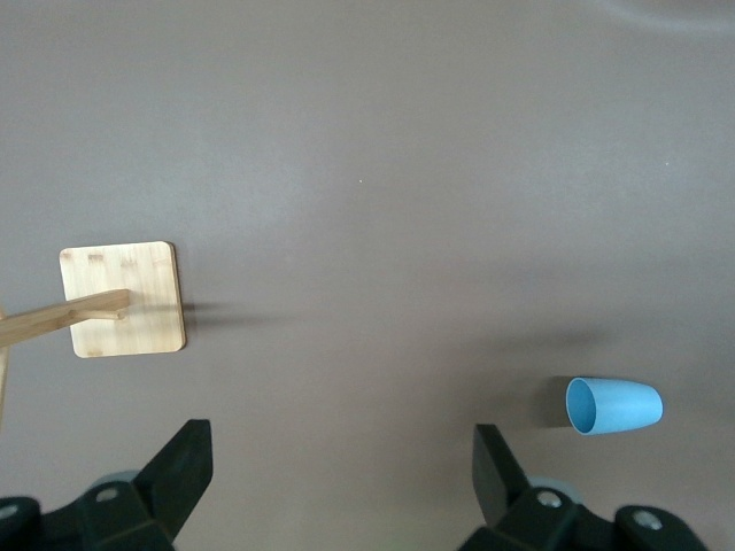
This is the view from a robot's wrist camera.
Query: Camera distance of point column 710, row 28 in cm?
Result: The distance between the lens and point column 710, row 28 is 60.1cm.
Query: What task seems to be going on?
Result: Possibly hanging a cup on a wooden stand
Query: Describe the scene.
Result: A plain grey surface is seen from above, with a light wooden stand on the left and a light blue cup lying on its side at the right. Two black gripper fingers reach in from the bottom edge. The rest of the surface is mostly empty, with soft shadows and reflections.
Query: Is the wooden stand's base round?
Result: No, the base is square with rounded corners.
